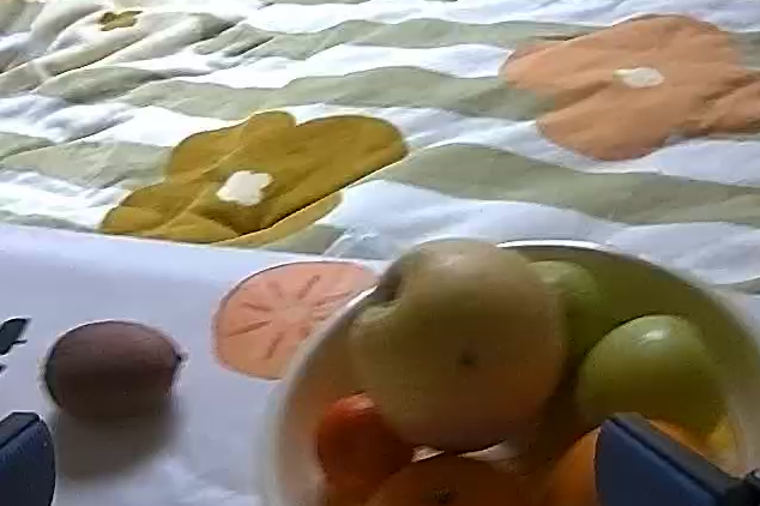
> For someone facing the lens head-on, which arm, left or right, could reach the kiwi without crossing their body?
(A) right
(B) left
(A) right
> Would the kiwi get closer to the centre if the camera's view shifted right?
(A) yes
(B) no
(B) no
